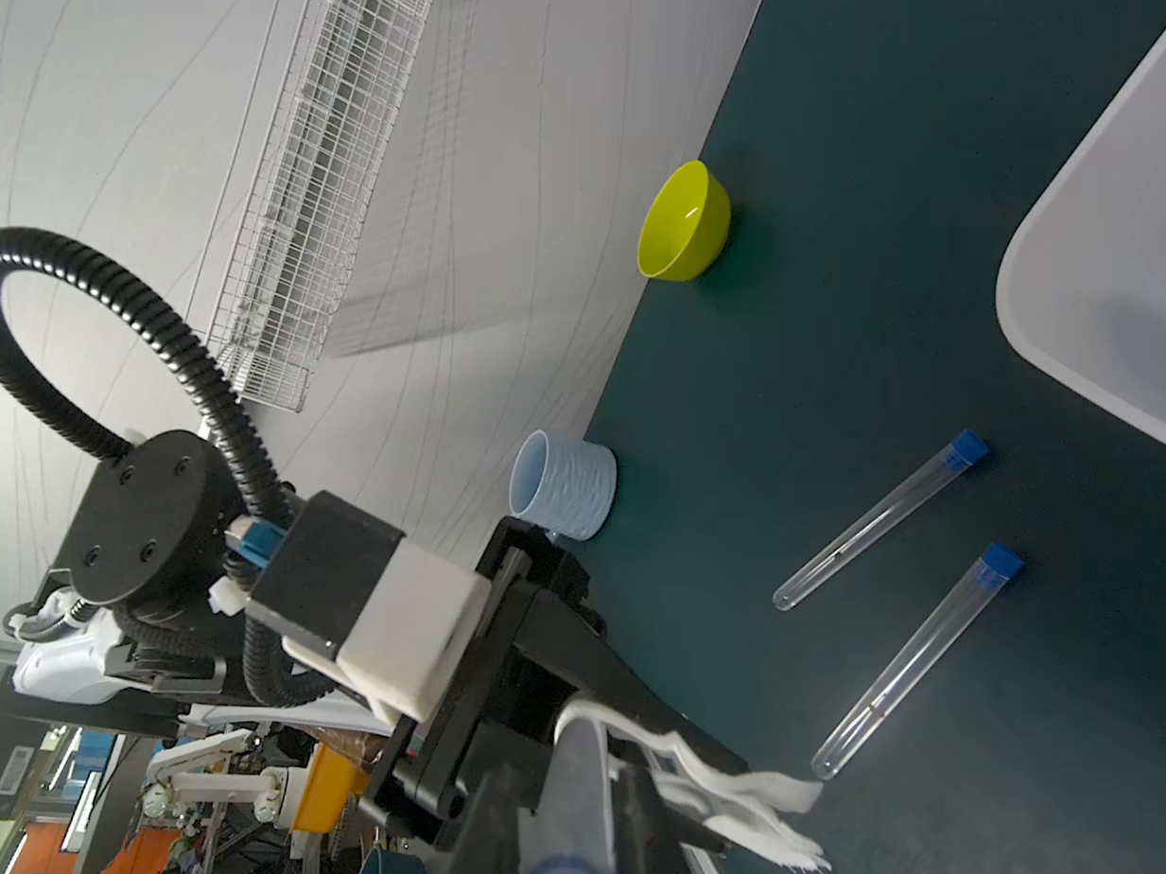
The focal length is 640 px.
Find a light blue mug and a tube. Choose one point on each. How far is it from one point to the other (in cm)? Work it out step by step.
Light blue mug: pixel (565, 474), depth: about 64.9 cm
Tube: pixel (963, 454), depth: about 34.1 cm
Offset in the image plane: about 20.8 cm
Depth offset = 64.9 - 34.1 = 30.8 cm
Straight-line distance = sqrt(offset in the image plane^2 + depth offset^2) = sqrt(20.8^2 + 30.8^2) = 37.2 cm
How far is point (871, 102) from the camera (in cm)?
50.3
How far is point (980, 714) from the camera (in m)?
0.306
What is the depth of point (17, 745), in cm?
76.4
